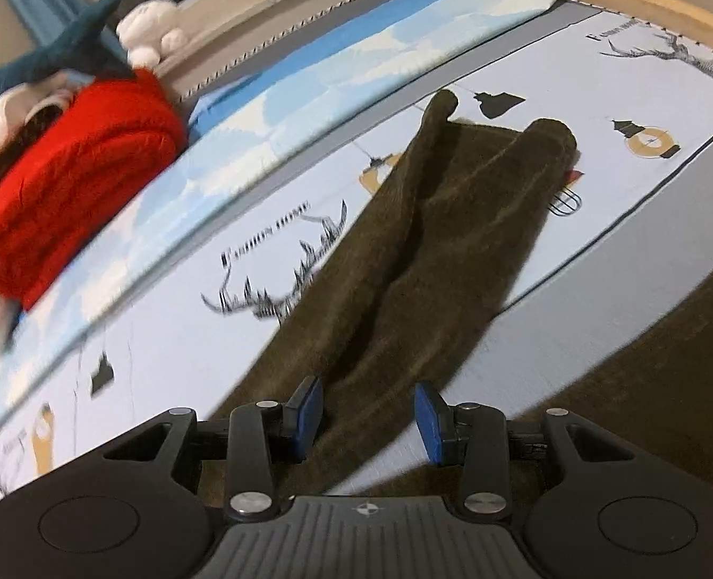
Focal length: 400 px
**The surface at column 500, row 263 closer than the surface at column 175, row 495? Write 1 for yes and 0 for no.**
0

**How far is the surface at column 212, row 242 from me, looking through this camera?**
That's 48.6 cm.

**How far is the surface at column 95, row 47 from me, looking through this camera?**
About 59.9 cm from the camera.

